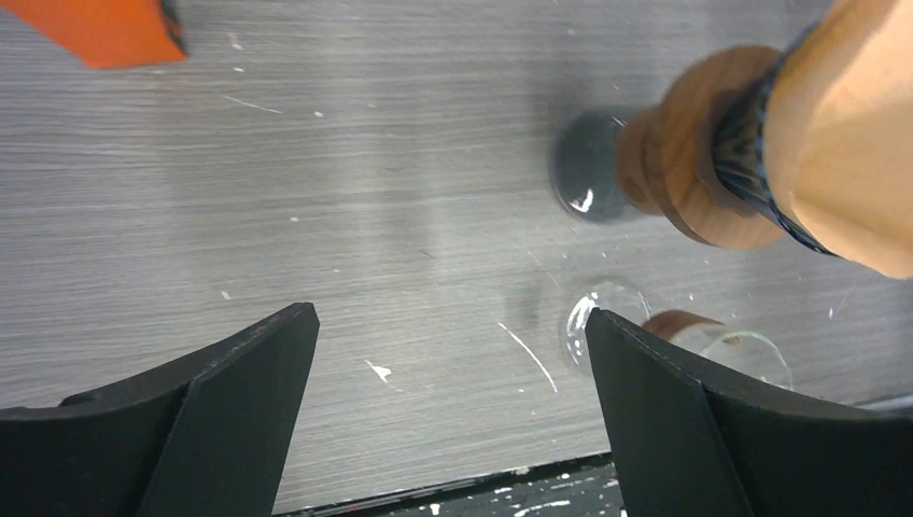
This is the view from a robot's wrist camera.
**Question:** How far to the side of the end effector does the orange box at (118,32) lie? (in centimeters)
**Answer:** left: 17.0 centimeters

**Question:** How far to go forward till I'm level with the orange box? (in centimeters)
**Answer:** ~15.9 centimeters

